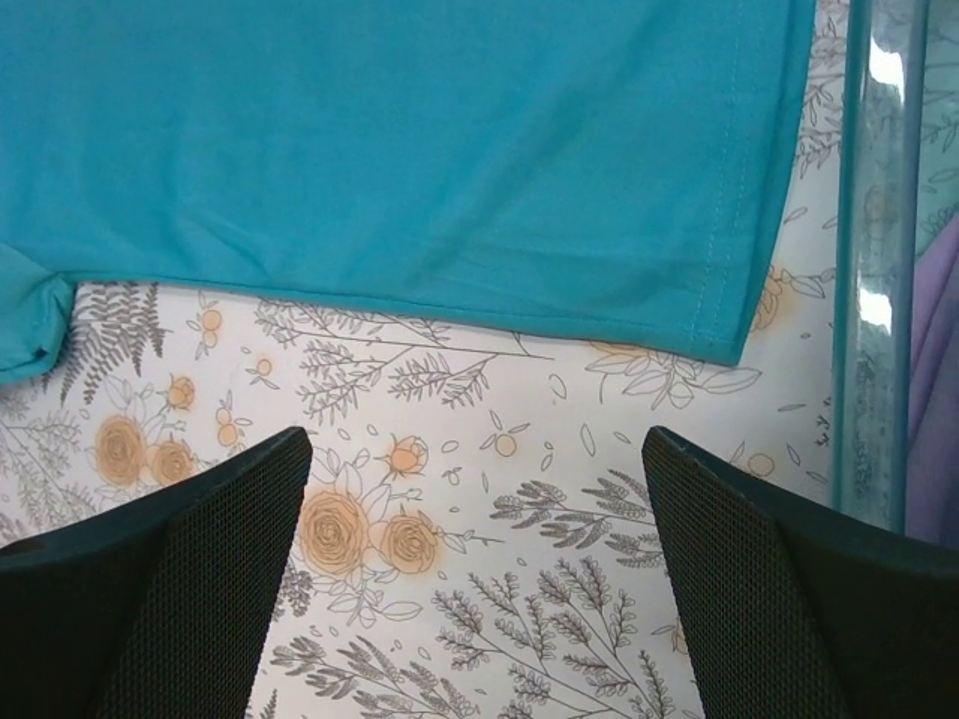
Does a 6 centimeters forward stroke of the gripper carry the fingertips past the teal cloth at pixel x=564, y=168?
No.
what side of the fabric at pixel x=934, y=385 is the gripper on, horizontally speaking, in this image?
left
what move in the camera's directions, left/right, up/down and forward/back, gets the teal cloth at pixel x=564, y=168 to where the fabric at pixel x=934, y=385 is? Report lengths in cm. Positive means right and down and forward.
(11.4, 8.7, -4.9)
